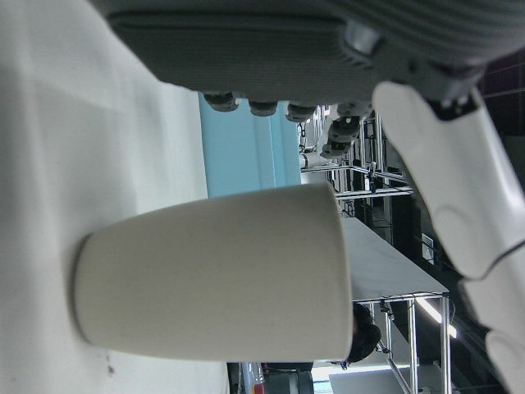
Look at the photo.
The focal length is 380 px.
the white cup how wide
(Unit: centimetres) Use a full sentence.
The white cup has a width of 6.1 centimeters.
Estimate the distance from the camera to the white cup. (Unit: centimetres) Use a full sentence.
From where the picture was taken, the white cup is about 13.0 centimeters away.
